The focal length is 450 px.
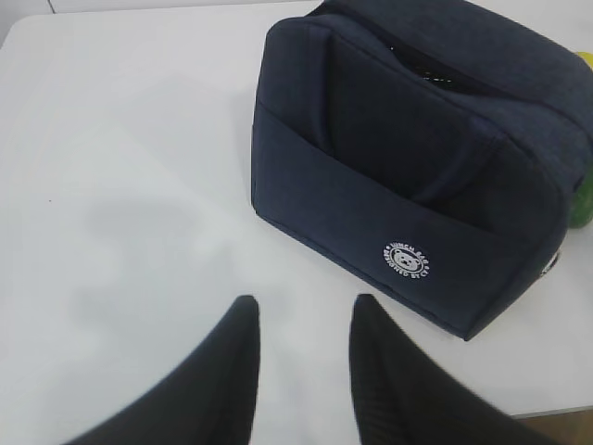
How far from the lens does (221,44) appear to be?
1.364 feet

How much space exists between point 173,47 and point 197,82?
0.05m

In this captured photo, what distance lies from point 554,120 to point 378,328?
0.11 m

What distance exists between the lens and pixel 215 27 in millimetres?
431

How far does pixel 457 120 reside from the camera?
156 millimetres

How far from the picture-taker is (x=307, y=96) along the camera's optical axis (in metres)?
0.19

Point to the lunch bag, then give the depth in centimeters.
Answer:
(416, 176), 18.4 centimeters

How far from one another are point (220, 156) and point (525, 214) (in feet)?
0.72

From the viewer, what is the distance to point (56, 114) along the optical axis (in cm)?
35.2

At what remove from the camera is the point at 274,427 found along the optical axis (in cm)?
22.4

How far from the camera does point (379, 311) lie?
0.10 meters

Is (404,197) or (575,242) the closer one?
(404,197)

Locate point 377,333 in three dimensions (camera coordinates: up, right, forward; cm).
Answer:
(-2.6, 1.7, 9.5)

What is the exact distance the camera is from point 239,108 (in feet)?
1.19

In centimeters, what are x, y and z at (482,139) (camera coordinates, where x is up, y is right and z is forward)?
(2.3, 6.3, 15.5)

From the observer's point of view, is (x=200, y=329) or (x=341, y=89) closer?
(x=341, y=89)

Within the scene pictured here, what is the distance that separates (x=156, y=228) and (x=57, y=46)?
0.748 ft

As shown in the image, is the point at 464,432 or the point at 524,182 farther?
the point at 524,182
